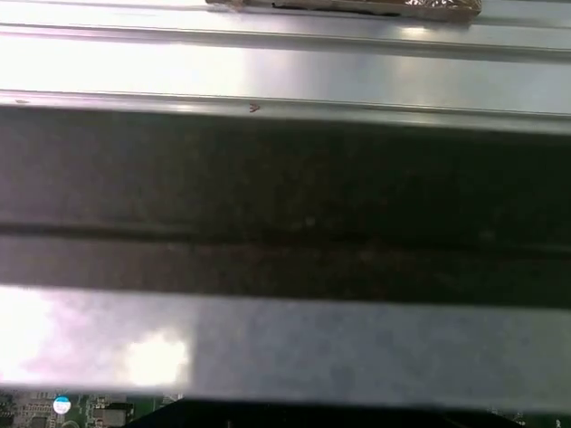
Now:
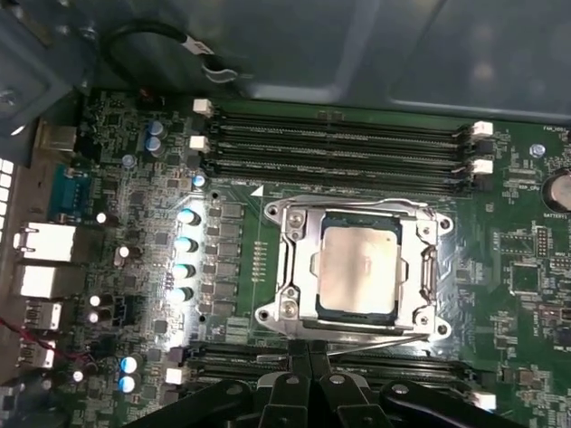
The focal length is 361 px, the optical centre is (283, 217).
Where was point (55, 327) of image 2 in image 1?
out of view
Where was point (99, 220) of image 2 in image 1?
out of view
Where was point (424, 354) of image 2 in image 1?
out of view
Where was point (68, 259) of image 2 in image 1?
out of view
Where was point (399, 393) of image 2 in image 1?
on the gripper
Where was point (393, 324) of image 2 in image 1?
out of view
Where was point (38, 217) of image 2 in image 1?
out of view
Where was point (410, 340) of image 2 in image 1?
out of view
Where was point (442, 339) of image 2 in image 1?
out of view
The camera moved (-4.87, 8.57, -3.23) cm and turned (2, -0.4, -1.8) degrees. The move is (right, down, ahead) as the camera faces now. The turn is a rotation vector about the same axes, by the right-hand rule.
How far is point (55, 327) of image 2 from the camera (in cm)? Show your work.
Match in image 1: out of view, so can't triangulate
Depth by eye ≈ 17.2 cm
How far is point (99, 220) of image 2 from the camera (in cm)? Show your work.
Match in image 1: out of view, so can't triangulate
Depth by eye ≈ 18.2 cm
